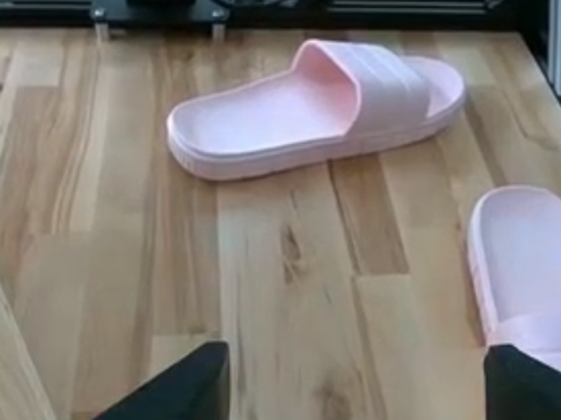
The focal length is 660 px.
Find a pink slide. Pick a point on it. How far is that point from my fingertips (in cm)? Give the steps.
Where the fingertips would meet: pixel (368, 378), depth ≈ 11.0 cm
Pink slide: pixel (364, 98), depth ≈ 49.6 cm
Forward = object depth - fingertip depth = 49.6 - 11.0 = 38.6 cm
Right of the fingertips ≈ 3.3 cm
Down from the fingertips ≈ -14.3 cm
Straight-line distance = √(forward² + right² + down²) = √(38.6² + 3.3² + (-14.3)²) = 41.3 cm
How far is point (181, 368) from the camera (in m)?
0.10
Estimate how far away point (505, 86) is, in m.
0.62
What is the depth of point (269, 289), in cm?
44.8
